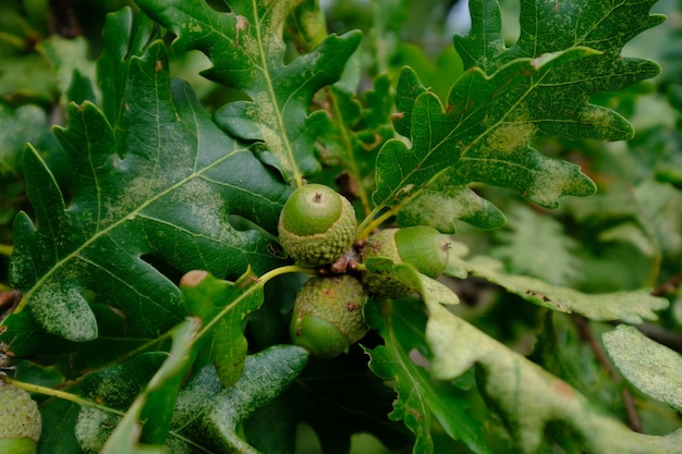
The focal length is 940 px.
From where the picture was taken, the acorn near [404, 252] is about 22.1 centimeters away.
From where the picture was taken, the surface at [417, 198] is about 23.1 centimeters away.
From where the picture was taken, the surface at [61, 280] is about 21.9 centimeters away.
